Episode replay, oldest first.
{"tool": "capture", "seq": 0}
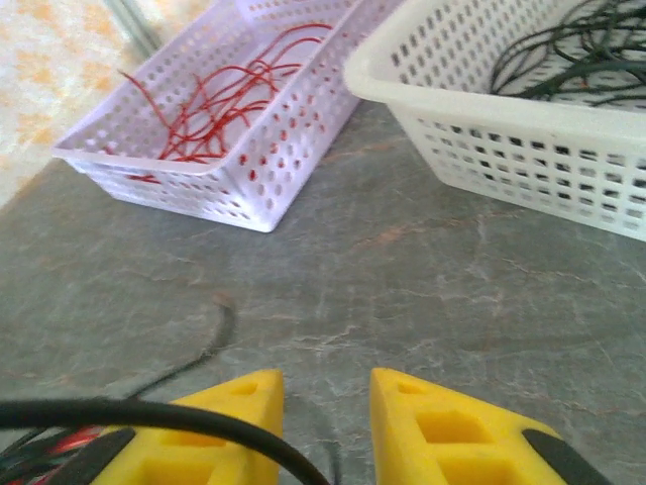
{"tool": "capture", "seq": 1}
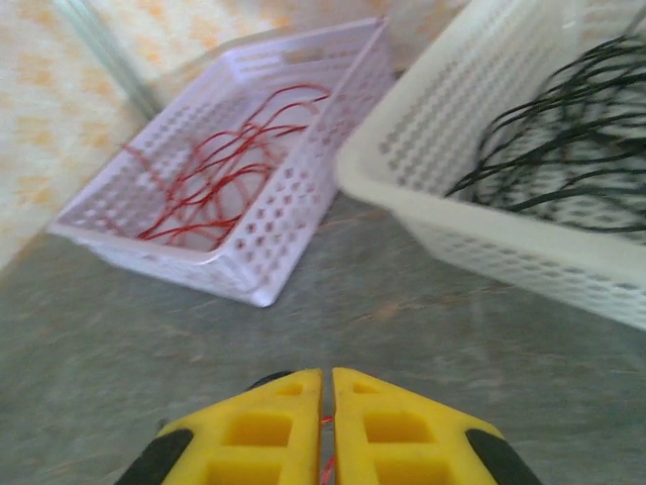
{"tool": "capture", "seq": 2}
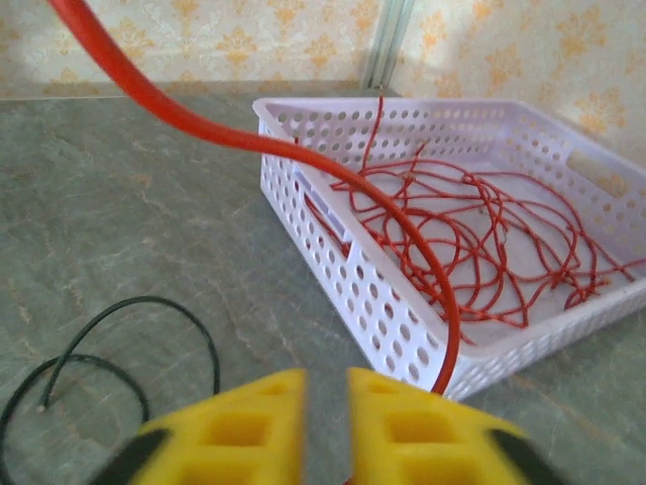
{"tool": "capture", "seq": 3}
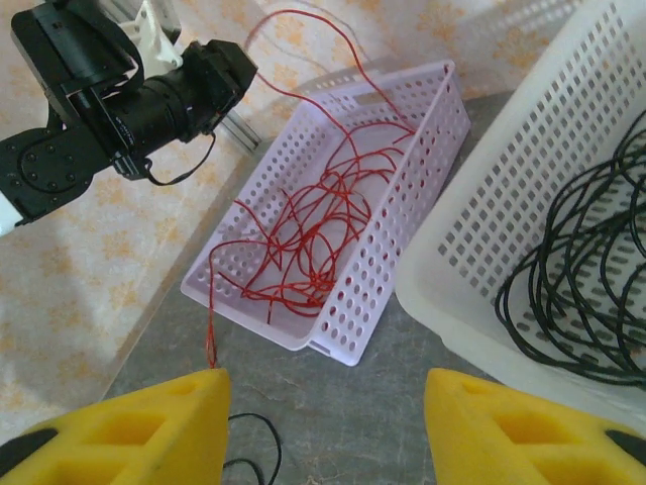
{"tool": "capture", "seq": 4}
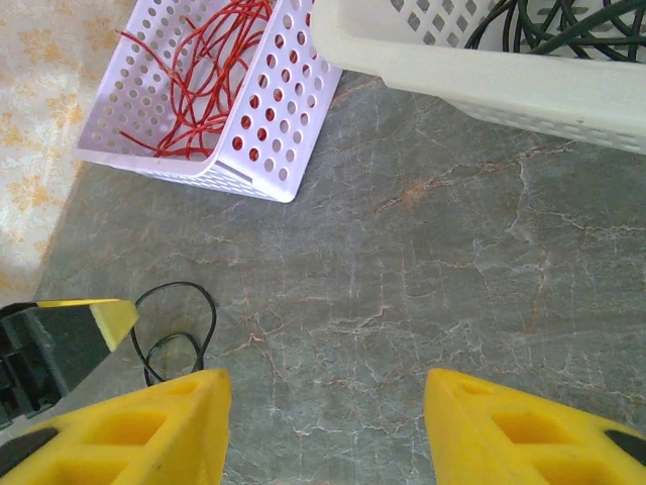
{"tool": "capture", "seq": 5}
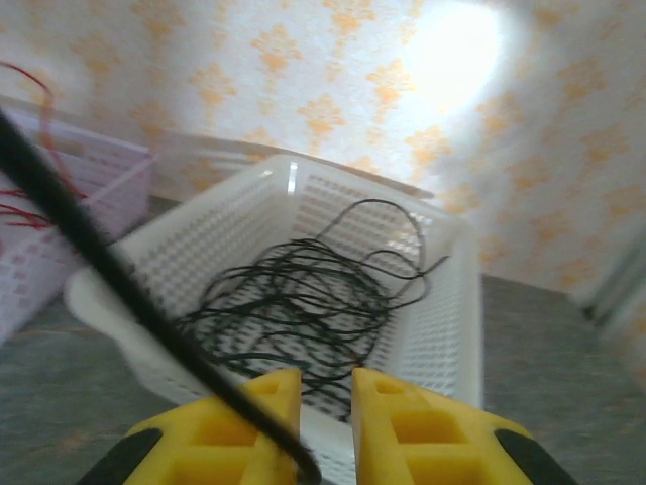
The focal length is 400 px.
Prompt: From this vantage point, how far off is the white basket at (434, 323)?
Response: Approximately 36.5cm.

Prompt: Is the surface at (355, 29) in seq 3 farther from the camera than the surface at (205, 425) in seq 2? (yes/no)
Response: Yes.

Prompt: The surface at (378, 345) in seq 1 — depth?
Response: Approximately 26.7cm.

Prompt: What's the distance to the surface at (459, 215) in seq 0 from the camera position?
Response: Approximately 26.6cm.

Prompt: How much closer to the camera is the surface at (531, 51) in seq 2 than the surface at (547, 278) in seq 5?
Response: 11.8cm.

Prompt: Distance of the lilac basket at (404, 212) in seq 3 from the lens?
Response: Approximately 38.6cm.

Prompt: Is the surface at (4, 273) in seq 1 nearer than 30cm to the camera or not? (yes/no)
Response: No.

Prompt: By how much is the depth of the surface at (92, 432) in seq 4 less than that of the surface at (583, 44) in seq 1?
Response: 30.7cm.

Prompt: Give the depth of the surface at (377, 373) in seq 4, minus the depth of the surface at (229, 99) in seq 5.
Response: -27.9cm.

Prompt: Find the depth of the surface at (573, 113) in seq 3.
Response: Approximately 31.2cm.

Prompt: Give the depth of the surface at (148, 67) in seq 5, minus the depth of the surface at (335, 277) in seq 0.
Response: 21.3cm.

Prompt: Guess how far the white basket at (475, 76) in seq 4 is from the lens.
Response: Approximately 11.9cm.

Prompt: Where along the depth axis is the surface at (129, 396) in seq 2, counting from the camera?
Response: Approximately 20.2cm.

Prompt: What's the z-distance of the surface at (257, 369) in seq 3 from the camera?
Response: Approximately 45.1cm.

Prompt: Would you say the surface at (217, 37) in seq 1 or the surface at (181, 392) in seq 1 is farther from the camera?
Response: The surface at (217, 37) in seq 1.

